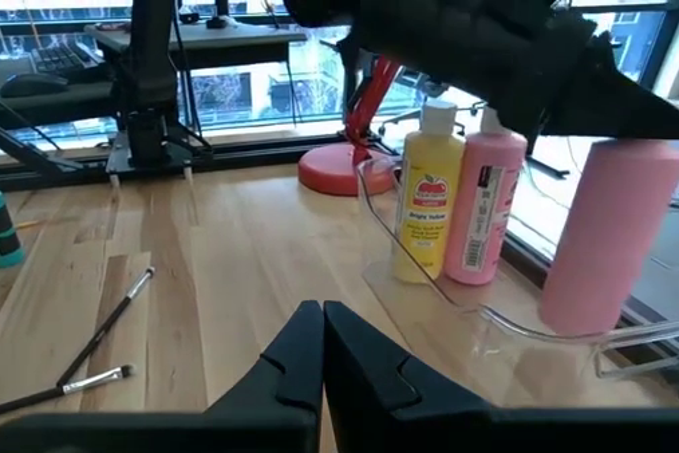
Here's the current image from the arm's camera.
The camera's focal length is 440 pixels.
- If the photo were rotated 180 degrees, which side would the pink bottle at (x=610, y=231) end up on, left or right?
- left
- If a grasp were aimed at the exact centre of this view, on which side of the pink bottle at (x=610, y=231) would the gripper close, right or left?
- left
